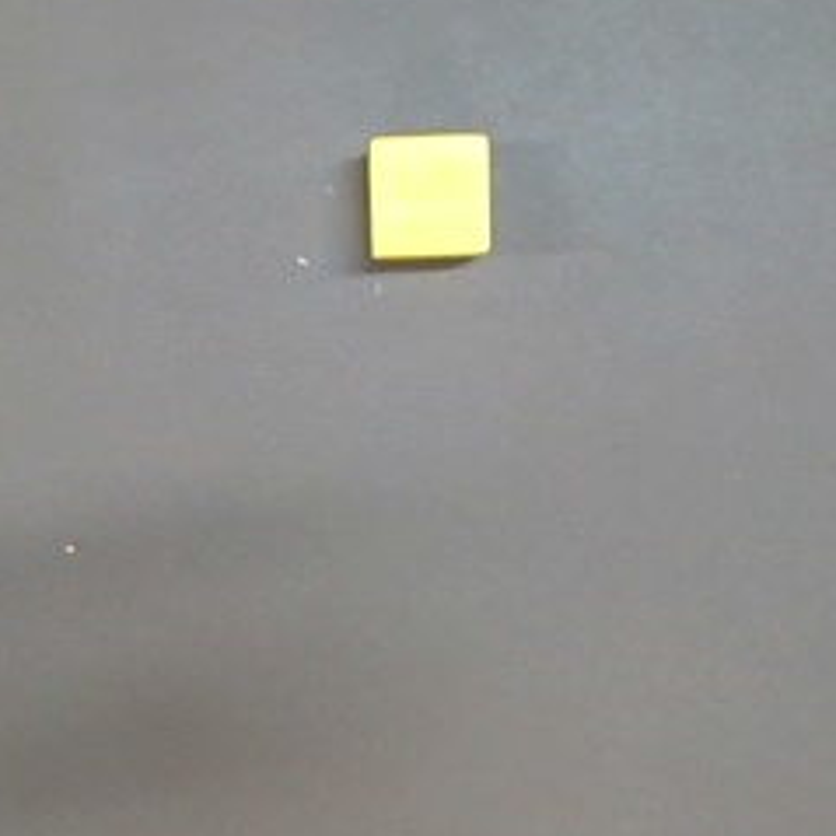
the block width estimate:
0.053m
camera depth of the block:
0.575m
